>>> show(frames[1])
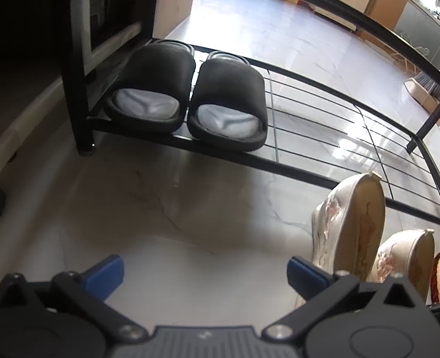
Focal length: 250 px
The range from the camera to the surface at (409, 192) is 46.5 centimeters.
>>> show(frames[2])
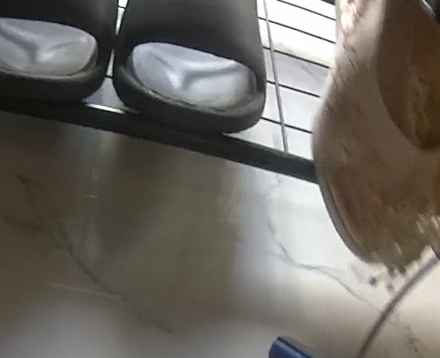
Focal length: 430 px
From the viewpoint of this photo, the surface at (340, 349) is 27.3 centimeters away.
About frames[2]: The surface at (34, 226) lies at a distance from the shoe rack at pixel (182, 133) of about 11.0 centimeters.
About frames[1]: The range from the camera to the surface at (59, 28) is 17.1 centimeters.
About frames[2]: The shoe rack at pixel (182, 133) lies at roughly 26.5 centimeters from the camera.
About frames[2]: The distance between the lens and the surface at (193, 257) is 27.5 centimeters.
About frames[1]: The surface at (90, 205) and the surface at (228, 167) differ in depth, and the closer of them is the surface at (90, 205).
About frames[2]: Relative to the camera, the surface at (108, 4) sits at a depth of 27.1 centimeters.
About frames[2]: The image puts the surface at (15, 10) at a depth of 24.4 centimeters.
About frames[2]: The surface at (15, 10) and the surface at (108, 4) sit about 6.3 centimeters from each other.
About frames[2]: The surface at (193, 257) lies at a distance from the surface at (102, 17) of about 17.0 centimeters.
